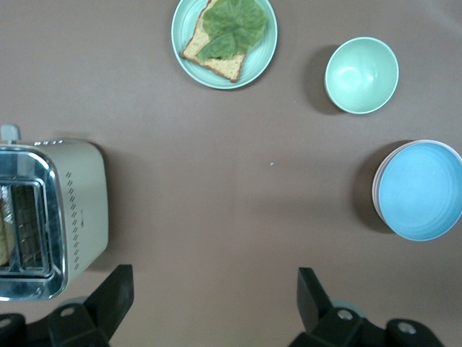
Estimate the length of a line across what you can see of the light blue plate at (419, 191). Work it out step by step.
Physical size ~ 20.6 cm
Edges: (419, 141), (419, 240)
Size in pixels = 240 - 141 = 99 px
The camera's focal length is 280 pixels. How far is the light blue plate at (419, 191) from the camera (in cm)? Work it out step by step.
Distance = focal length * physical size / size in pixels = 280 * 20.6 / 99 = 58.3 cm
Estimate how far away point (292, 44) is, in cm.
54.8
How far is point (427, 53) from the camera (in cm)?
55.3
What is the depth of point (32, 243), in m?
0.450
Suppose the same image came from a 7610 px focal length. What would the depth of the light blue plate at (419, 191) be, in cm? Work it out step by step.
Distance = focal length * physical size / size in pixels = 7610 * 20.6 / 99 = 1583.5 cm
